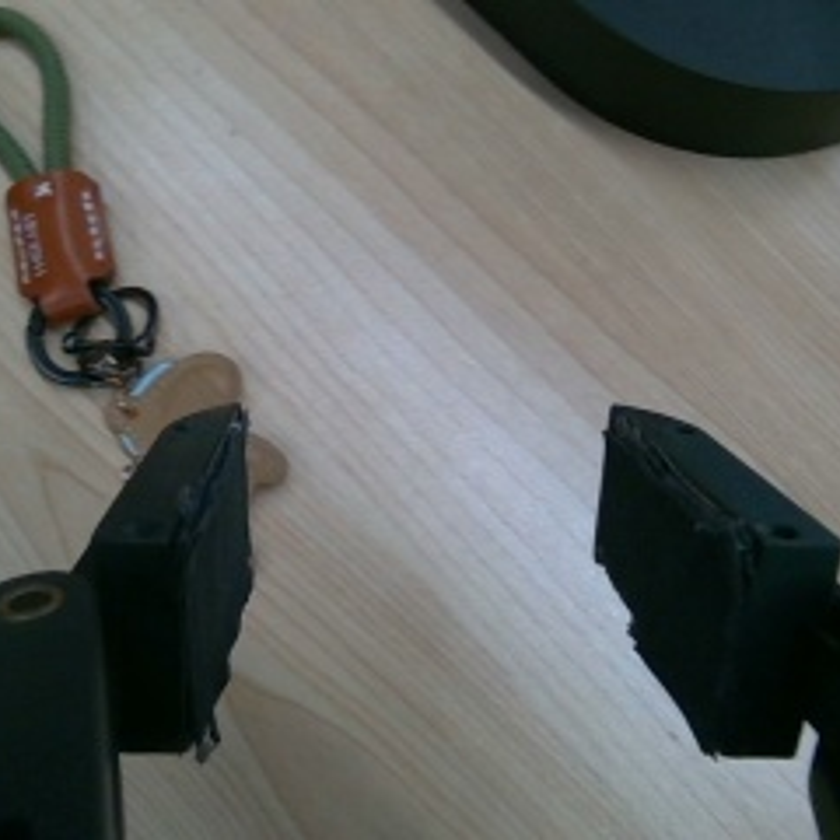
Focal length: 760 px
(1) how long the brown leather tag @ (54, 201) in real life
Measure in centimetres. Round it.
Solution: The true length of the brown leather tag @ (54, 201), not its pixel size, is 4 centimeters.
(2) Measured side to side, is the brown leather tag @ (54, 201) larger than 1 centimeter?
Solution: yes
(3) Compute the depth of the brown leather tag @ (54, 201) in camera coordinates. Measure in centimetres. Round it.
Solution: The distance from the camera to the brown leather tag @ (54, 201) is 20 centimeters.
